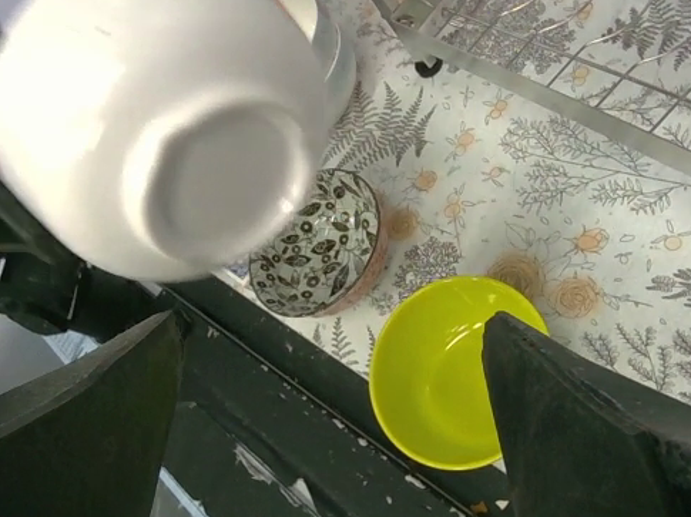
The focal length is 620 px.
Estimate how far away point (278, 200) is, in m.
0.188
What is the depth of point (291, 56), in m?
0.173
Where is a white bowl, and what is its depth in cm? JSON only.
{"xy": [157, 128], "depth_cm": 15.3}
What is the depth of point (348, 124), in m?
0.560
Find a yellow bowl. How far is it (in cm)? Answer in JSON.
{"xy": [430, 402], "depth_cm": 39.5}
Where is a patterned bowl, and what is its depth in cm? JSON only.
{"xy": [317, 269], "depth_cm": 49.6}
